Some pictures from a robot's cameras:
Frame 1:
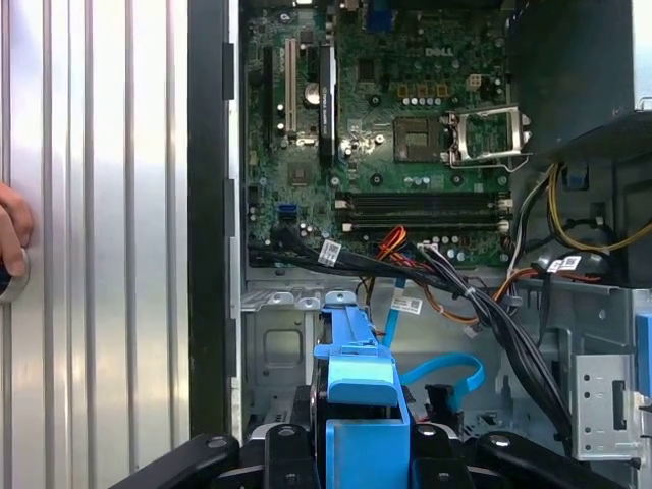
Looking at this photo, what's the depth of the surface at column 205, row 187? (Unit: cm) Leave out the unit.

21.5

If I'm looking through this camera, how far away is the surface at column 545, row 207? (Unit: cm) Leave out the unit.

38.3

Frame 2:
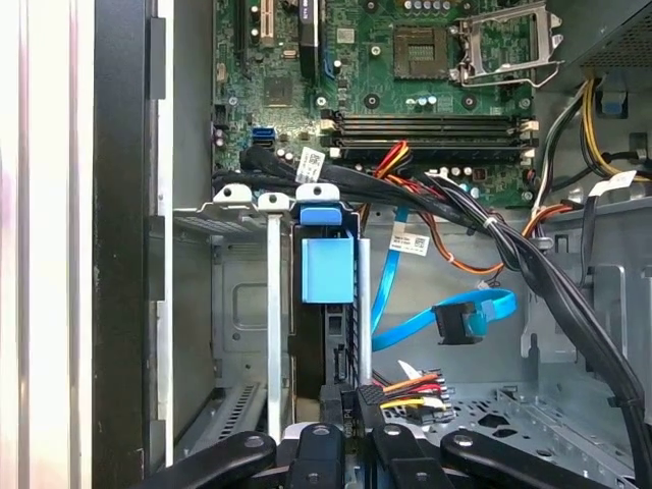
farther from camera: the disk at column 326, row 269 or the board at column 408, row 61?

board

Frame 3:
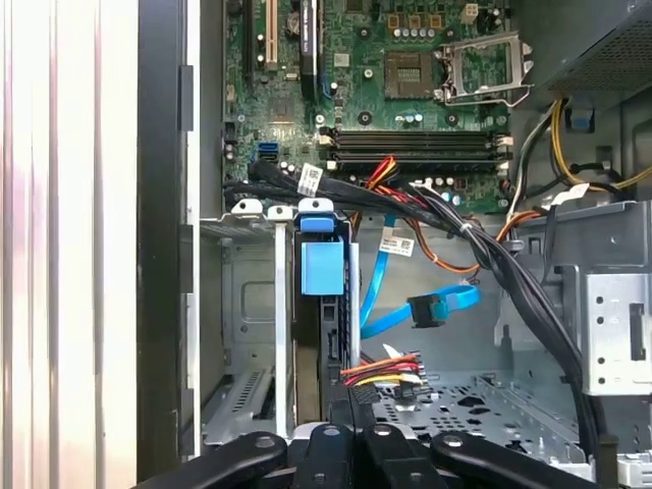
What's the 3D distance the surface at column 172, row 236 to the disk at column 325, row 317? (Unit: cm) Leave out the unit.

8.4

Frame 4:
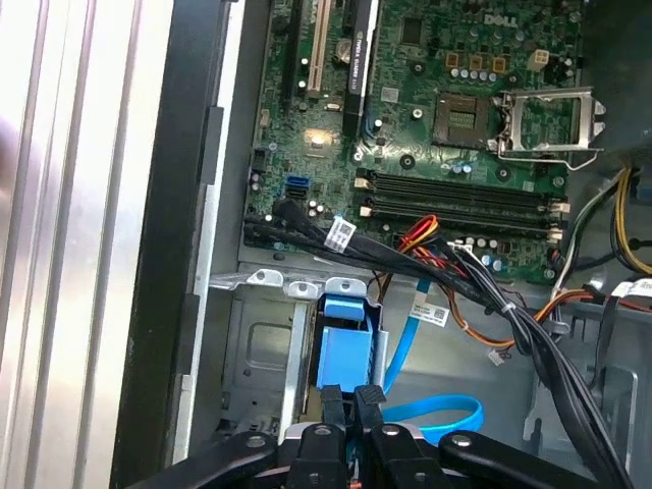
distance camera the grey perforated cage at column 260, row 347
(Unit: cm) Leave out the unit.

32.4

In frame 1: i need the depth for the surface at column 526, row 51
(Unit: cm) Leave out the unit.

36.2

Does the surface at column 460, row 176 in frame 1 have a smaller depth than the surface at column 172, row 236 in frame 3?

no

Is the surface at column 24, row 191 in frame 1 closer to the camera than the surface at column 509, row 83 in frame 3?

no

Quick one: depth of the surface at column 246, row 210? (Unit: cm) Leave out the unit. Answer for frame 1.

35.3

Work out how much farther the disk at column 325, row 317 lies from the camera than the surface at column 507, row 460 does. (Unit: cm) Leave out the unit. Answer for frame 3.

10.6

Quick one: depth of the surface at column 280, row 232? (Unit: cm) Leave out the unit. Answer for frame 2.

16.7

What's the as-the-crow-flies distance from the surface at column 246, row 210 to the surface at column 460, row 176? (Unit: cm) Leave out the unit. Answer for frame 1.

20.0

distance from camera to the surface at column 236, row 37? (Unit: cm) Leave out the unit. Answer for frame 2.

30.2

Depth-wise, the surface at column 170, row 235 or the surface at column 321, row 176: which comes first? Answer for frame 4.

surface at column 170, row 235

